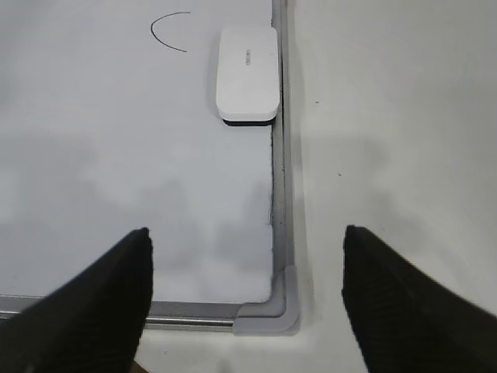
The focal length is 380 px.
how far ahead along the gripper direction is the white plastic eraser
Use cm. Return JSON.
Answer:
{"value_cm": 28.3}
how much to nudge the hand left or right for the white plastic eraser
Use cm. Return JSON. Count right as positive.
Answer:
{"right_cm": 0.6}
